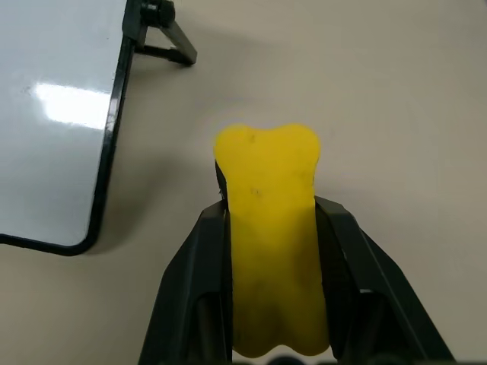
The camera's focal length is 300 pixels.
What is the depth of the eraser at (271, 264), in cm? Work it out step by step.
Physical size ~ 6.1 cm
Opposite edges: (266, 129), (275, 346)
Size in the image = sqrt((275 - 266)**2 + (346 - 129)**2) = 217 px
Distance = focal length * physical size / size in the image = 300 * 6.1 / 217 = 8.4 cm
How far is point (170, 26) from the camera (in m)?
0.119
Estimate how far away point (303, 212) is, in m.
0.085
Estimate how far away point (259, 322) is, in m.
0.075
